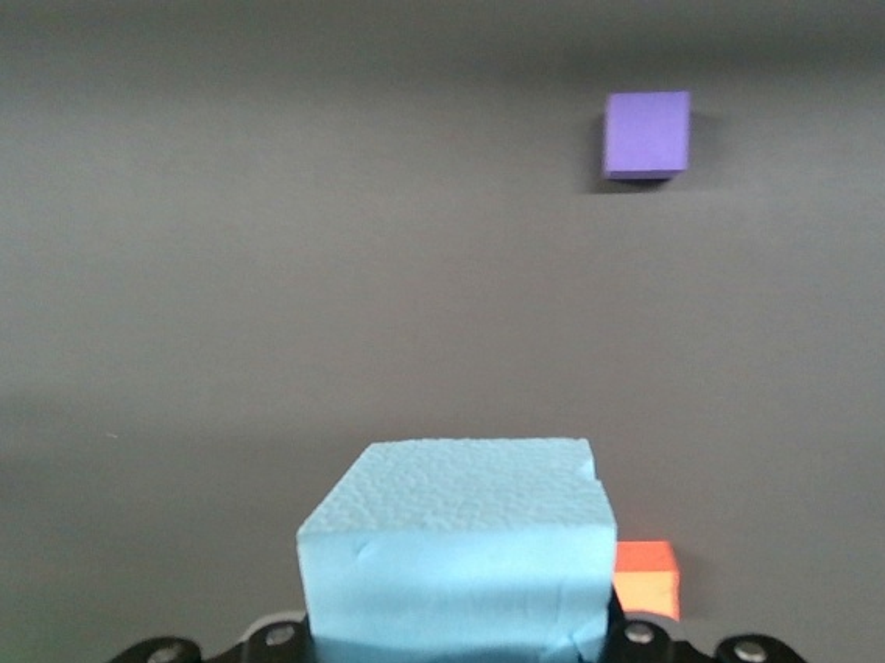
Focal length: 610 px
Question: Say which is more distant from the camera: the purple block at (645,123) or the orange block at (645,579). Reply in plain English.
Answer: When the purple block at (645,123) and the orange block at (645,579) are compared by camera distance, the farther is the orange block.

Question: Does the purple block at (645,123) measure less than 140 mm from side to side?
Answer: yes

